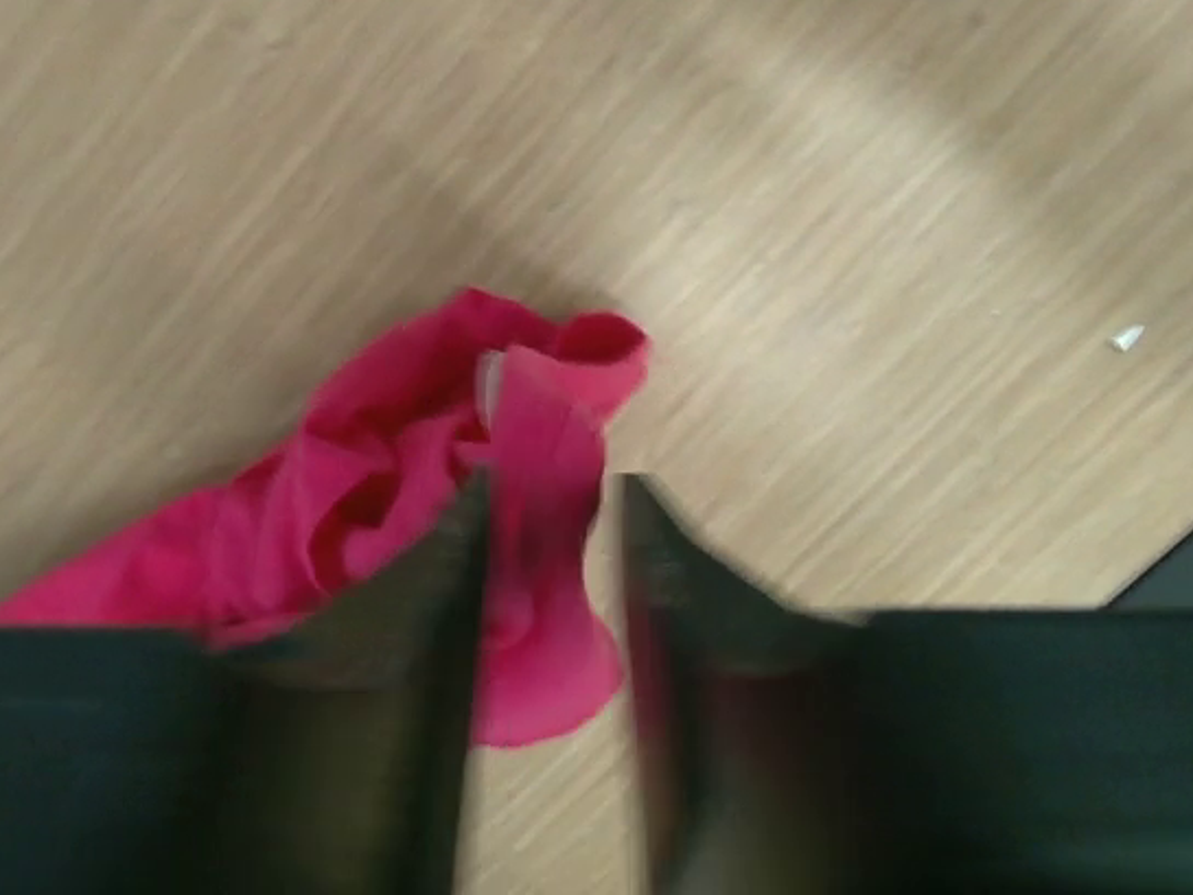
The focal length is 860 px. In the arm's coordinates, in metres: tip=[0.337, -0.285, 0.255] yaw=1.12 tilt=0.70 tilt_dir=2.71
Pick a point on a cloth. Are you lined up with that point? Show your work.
Cloth: pixel (349, 502)
Spot straight below the gripper: (574, 325)
Error right in the picture ≈ -0.094 m
Error up in the picture ≈ -0.072 m
Picture right, in the arm's axes = (cos(yaw), sin(yaw)) = (cos(1.12), sin(1.12)) = (0.436, 0.900)
Picture up, in the arm's axes = (-sin(yaw), cos(yaw)) = (-0.900, 0.436)
Move = error right × picture right + error up × picture up = -0.094 × (0.436, 0.900) + (-0.072) × (-0.900, 0.436) = (0.024, -0.116) m
New position = tip + move = (0.337, -0.285) + (0.024, -0.116) = (0.361, -0.401) m
Length of the move = √(0.024² + (-0.116)²) = 0.118 m
Lined up (within 0.02 m)? 0.118 ≥ 0.02, so no
